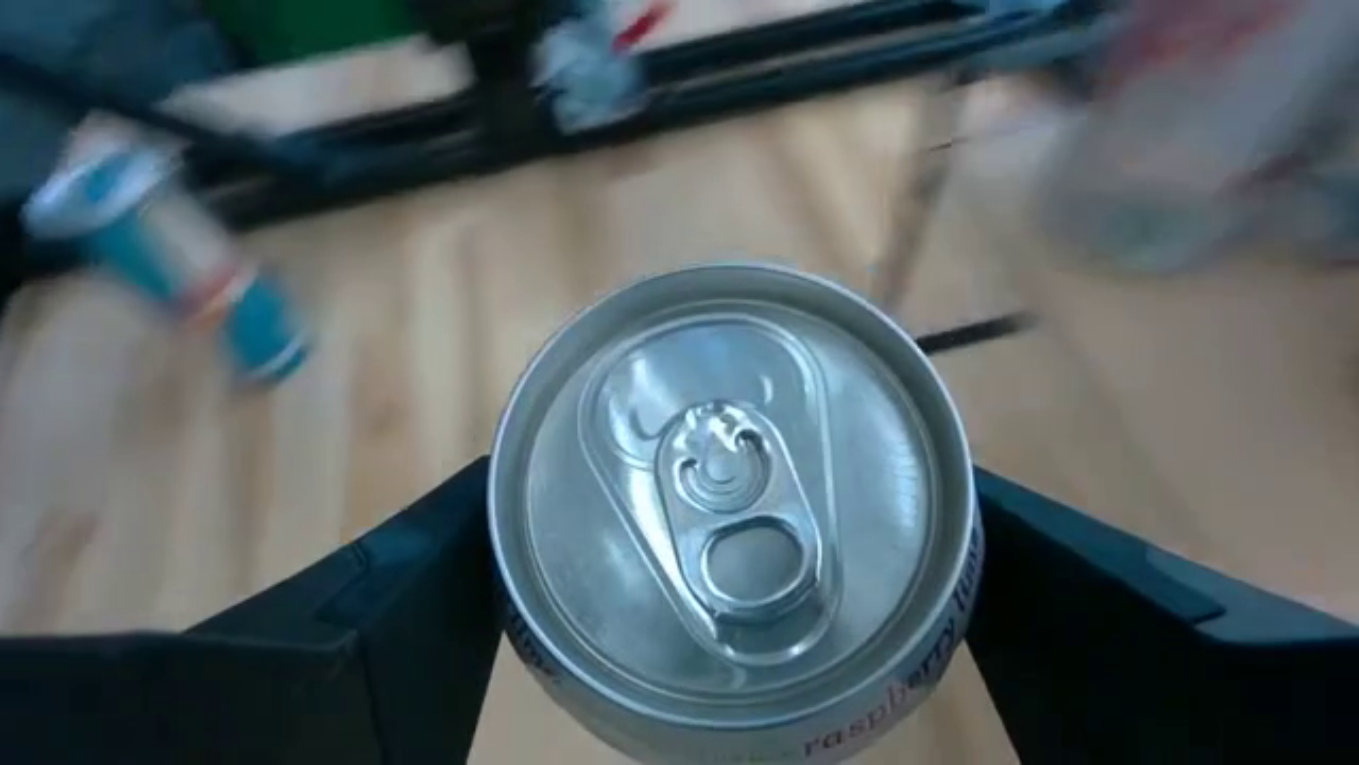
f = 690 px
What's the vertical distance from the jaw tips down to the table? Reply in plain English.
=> The drop is 22.0 cm.
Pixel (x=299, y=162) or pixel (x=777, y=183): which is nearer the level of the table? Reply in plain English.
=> Pixel (x=777, y=183) is lower.
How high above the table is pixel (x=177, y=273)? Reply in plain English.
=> It's 9.7 cm up.
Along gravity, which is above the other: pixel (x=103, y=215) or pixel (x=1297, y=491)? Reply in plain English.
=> It's pixel (x=103, y=215).
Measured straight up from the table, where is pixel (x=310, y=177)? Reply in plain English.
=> Its height is 3.0 cm.
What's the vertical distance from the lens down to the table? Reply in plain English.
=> The camera is at 32.4 cm.
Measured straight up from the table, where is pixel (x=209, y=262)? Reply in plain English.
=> Its height is 8.9 cm.
